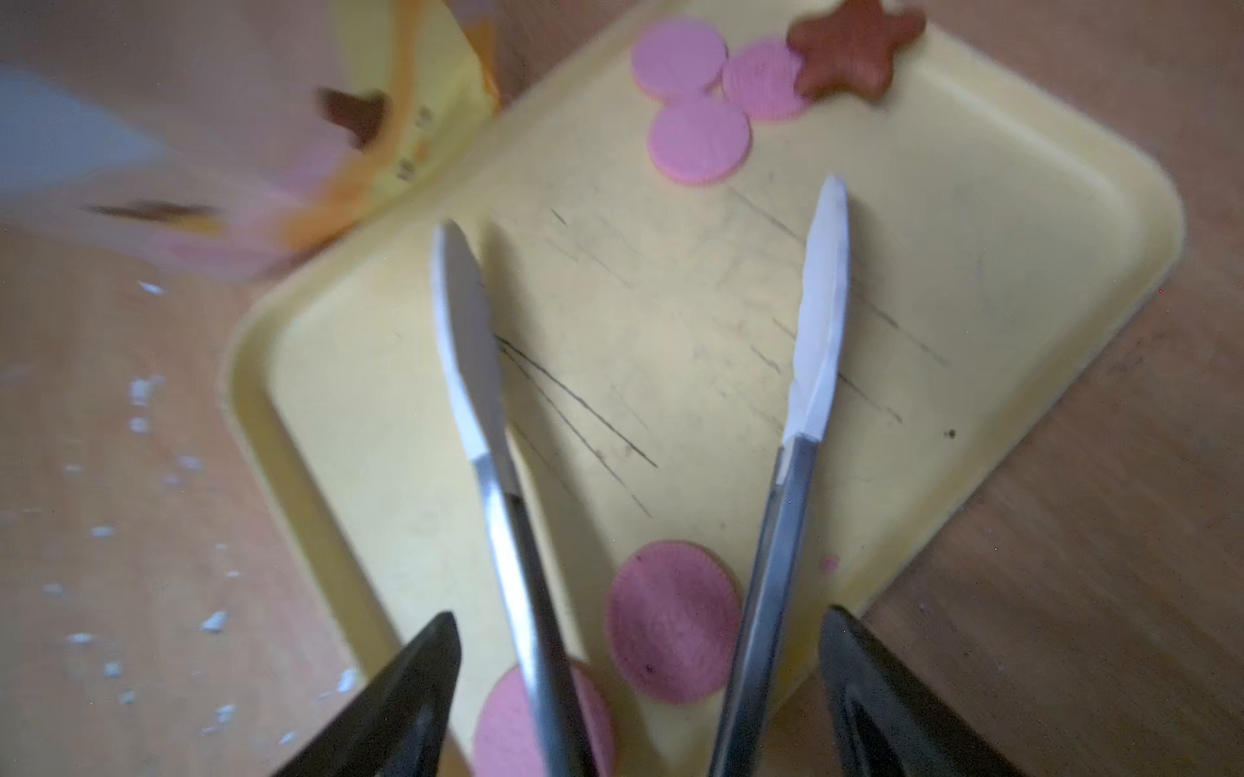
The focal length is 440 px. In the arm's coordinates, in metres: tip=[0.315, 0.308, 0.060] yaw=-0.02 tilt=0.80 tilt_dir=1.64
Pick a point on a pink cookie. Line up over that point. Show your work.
Pink cookie: pixel (676, 613)
Where the gripper would land: (645, 606)
Gap right in the picture ≈ 0.010 m
Gap up in the picture ≈ -0.002 m
Picture right, in the arm's axes = (cos(yaw), sin(yaw)) = (cos(-0.02), sin(-0.02)) = (1.000, -0.020)
Picture up, in the arm's axes = (-sin(yaw), cos(yaw)) = (0.020, 1.000)
Move = gap right * picture right + gap up * picture up = 0.010 * (1.000, -0.020) + (-0.002) * (0.020, 1.000) = (0.010, -0.002) m
Goal = tip + move = (0.315, 0.308) + (0.010, -0.002) = (0.325, 0.306) m
Length of the move = sqrt(0.010^2 + (-0.002)^2) = 0.010 m
Already lined up (within 0.02 m)? 0.010 < 0.02, so yes
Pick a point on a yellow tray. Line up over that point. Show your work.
Yellow tray: pixel (1017, 222)
Where the gripper would land: (645, 606)
Gap right in the picture ≈ 0.140 m
Gap up in the picture ≈ 0.126 m
Picture right, in the arm's axes = (cos(yaw), sin(yaw)) = (cos(-0.02), sin(-0.02)) = (1.000, -0.020)
Picture up, in the arm's axes = (-sin(yaw), cos(yaw)) = (0.020, 1.000)
Move = gap right * picture right + gap up * picture up = 0.140 * (1.000, -0.020) + 0.126 * (0.020, 1.000) = (0.143, 0.123) m
Goal = tip + move = (0.315, 0.308) + (0.143, 0.123) = (0.458, 0.431) m
Length of the move = sqrt(0.143^2 + 0.123^2) = 0.189 m
Already lined up (within 0.02 m)? 0.189 >= 0.02, so no
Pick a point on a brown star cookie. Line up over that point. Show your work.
Brown star cookie: pixel (849, 41)
Where the gripper would land: (645, 606)
Gap right in the picture ≈ 0.085 m
Gap up in the picture ≈ 0.201 m
Picture right, in the arm's axes = (cos(yaw), sin(yaw)) = (cos(-0.02), sin(-0.02)) = (1.000, -0.020)
Picture up, in the arm's axes = (-sin(yaw), cos(yaw)) = (0.020, 1.000)
Move = gap right * picture right + gap up * picture up = 0.085 * (1.000, -0.020) + 0.201 * (0.020, 1.000) = (0.089, 0.199) m
Goal = tip + move = (0.315, 0.308) + (0.089, 0.199) = (0.404, 0.507) m
Length of the move = sqrt(0.089^2 + 0.199^2) = 0.218 m
Already lined up (within 0.02 m)? 0.218 >= 0.02, so no
